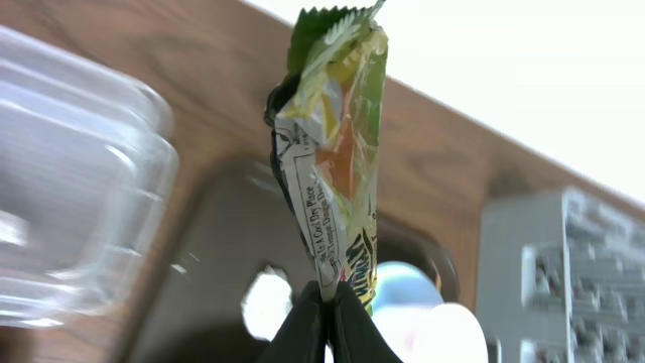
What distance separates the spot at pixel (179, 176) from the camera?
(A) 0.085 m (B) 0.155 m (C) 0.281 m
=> C
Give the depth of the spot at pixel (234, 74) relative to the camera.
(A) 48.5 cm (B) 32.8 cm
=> B
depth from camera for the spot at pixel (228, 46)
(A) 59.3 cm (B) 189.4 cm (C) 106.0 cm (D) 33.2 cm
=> D
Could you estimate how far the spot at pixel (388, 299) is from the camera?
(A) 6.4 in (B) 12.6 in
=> B
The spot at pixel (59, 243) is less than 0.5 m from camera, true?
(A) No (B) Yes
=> B
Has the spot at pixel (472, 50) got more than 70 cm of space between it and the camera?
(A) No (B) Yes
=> A
